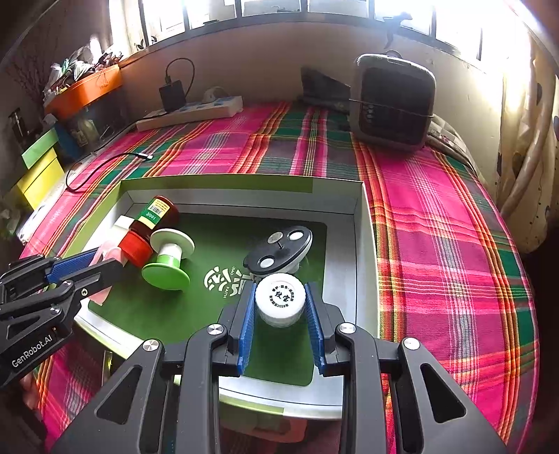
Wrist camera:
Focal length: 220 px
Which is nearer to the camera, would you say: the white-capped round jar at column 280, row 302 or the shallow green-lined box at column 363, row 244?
white-capped round jar
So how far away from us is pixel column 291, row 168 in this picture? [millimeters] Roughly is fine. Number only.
229
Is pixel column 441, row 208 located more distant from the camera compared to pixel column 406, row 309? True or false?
True.
